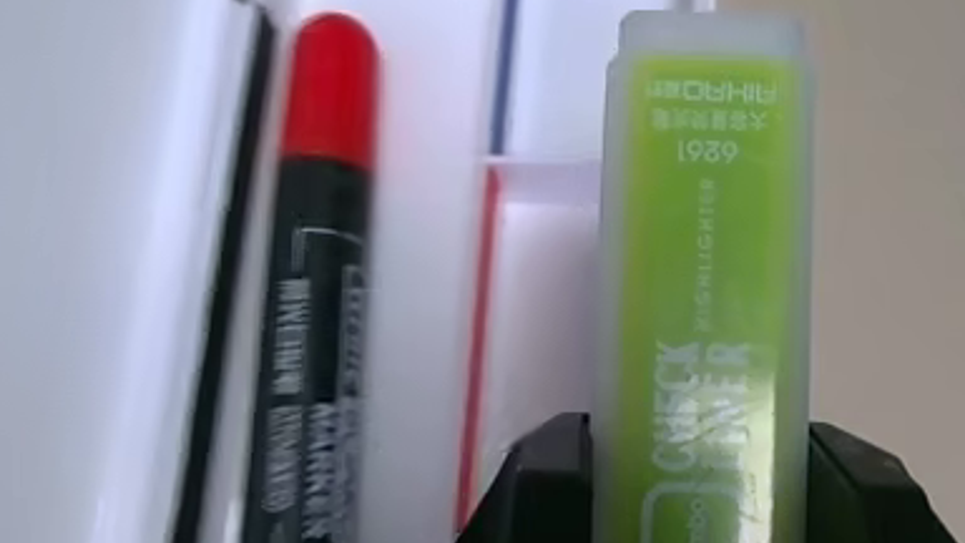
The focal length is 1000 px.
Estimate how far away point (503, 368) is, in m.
0.178
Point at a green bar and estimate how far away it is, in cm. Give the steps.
Position in the image: (704, 348)
Endpoints: (593, 427), (804, 428)
Size in the image = √((804 - 593)² + (428 - 427)²) = 211 px
Real size ≈ 2.3 cm
Depth = focal length × real size / size in the image = 1000 × 2.3 / 211 = 10.9 cm
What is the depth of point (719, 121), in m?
0.110
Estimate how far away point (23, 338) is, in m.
0.155
